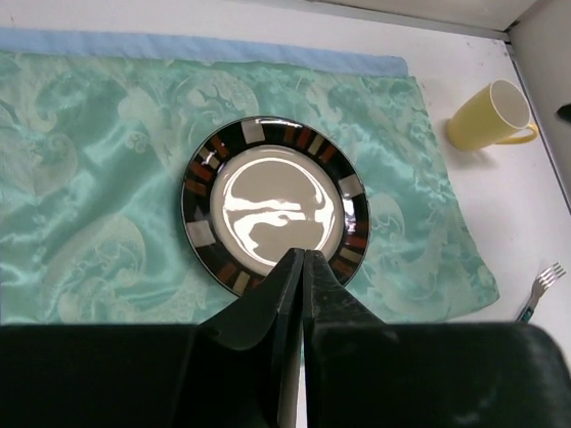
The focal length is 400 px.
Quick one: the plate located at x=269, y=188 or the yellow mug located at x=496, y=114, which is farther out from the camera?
The yellow mug
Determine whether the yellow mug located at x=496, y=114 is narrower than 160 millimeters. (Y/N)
Y
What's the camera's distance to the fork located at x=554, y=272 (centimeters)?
Approximately 65.1 centimeters
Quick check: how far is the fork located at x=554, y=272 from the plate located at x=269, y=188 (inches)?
Approximately 19.6 inches
